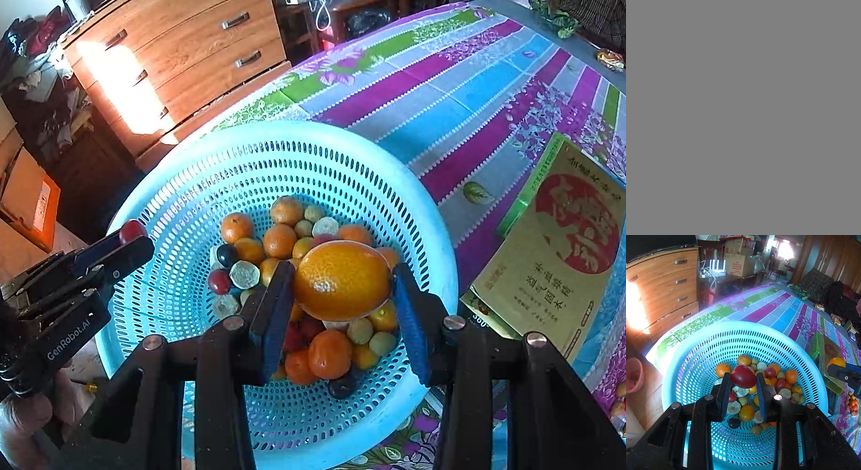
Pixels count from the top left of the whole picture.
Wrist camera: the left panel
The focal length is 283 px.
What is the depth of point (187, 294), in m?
0.297
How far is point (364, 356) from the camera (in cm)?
22.4
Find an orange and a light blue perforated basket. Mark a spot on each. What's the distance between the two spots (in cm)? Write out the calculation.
Orange: at (341, 281), depth ≈ 10.3 cm
Light blue perforated basket: at (196, 167), depth ≈ 30.0 cm
Difference across the image ≈ 18.4 cm
Depth difference = 30.0 - 10.3 = 19.7 cm
Total distance = √(difference across the image² + depth difference²) = √(18.4² + 19.7²) = 27.0 cm
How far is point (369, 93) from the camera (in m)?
0.490
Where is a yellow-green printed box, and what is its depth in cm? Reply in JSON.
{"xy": [560, 250], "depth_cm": 19.3}
